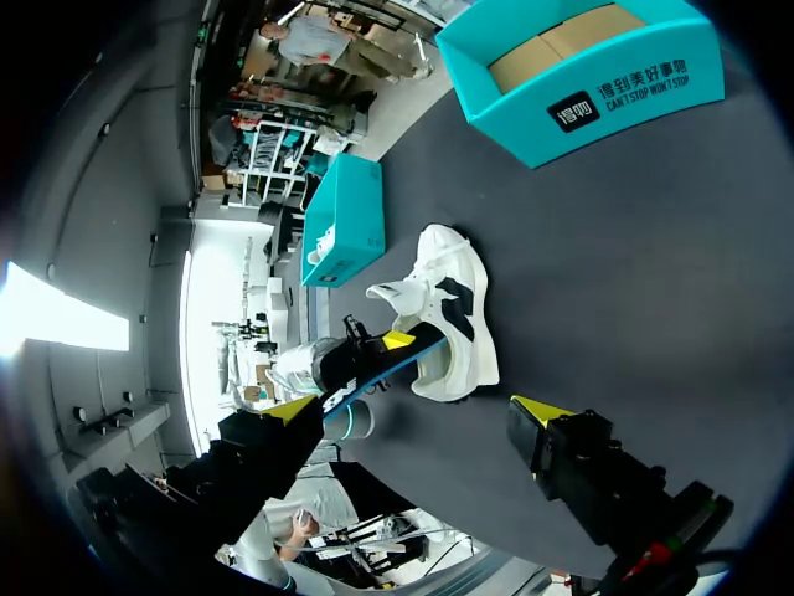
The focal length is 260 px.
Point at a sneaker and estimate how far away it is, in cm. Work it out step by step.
Position in the image: (442, 294)
Endpoints: (416, 262), (476, 386)
Size in pixels = sqrt((476 - 416)^2 + (386 - 262)^2) = 138 px
Actual size: about 20.4 cm
Distance = focal length * actual size / size in pixels = 260 * 20.4 / 138 = 38.4 cm
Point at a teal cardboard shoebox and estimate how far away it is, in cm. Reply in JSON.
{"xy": [345, 207], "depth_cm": 59.9}
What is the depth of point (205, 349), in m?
3.315
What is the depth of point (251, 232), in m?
4.159
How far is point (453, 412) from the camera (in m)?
0.443
